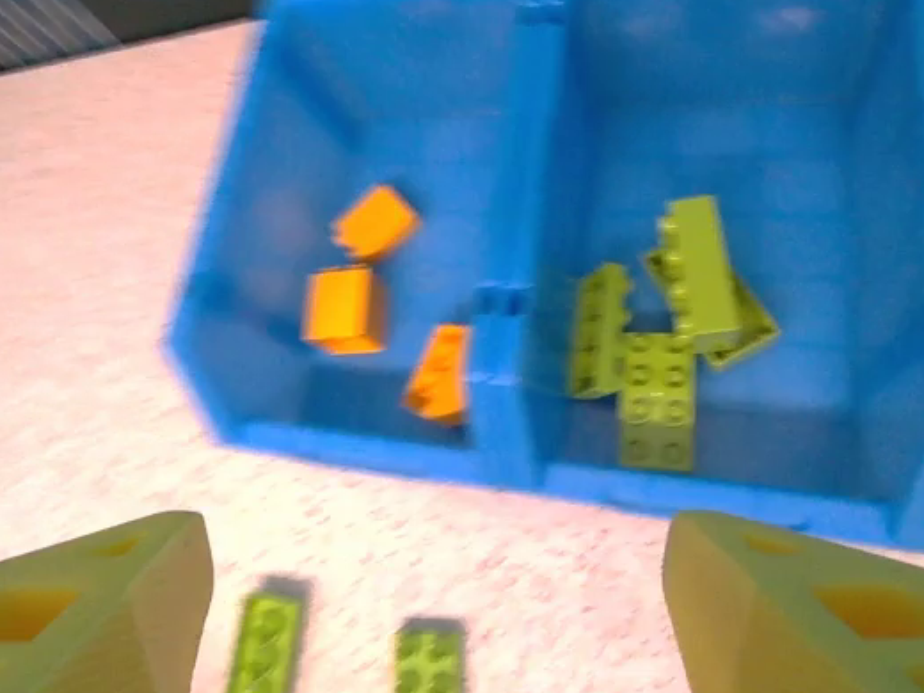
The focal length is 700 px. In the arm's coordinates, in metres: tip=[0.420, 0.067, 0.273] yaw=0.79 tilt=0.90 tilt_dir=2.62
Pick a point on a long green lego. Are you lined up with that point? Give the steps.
Long green lego: at (603, 315)
Where the gripper would land if it went straight down: (607, 569)
Gap right in the image ≈ 0.012 m
Gap up in the image ≈ 0.113 m
Image right, in the arm's axes = (cos(yaw), sin(yaw)) = (cos(0.79), sin(0.79)) = (0.704, 0.710)
Image up, in the arm's axes = (-sin(yaw), cos(yaw)) = (-0.710, 0.704)
Move = gap right × image right + gap up × image up = 0.012 × (0.704, 0.710) + 0.113 × (-0.710, 0.704) = (-0.072, 0.088) m
Target = tip + move = (0.420, 0.067) + (-0.072, 0.088) = (0.348, 0.155) m
Distance to move = √((-0.072)² + 0.088²) = 0.114 m
Lined up (within 0.02 m)? 0.114 ≥ 0.02, so no
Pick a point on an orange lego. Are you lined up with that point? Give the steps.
Orange lego: at (381, 221)
Where the gripper would land if it went straight down: (607, 569)
Gap right in the image ≈ -0.109 m
Gap up in the image ≈ 0.191 m
Image right, in the arm's axes = (cos(yaw), sin(yaw)) = (cos(0.79), sin(0.79)) = (0.704, 0.710)
Image up, in the arm's axes = (-sin(yaw), cos(yaw)) = (-0.710, 0.704)
Move = gap right × image right + gap up × image up = -0.109 × (0.704, 0.710) + 0.191 × (-0.710, 0.704) = (-0.212, 0.057) m
Target = tip + move = (0.420, 0.067) + (-0.212, 0.057) = (0.208, 0.124) m
Distance to move = √((-0.212)² + 0.057²) = 0.220 m
Lined up (within 0.02 m)? 0.220 ≥ 0.02, so no
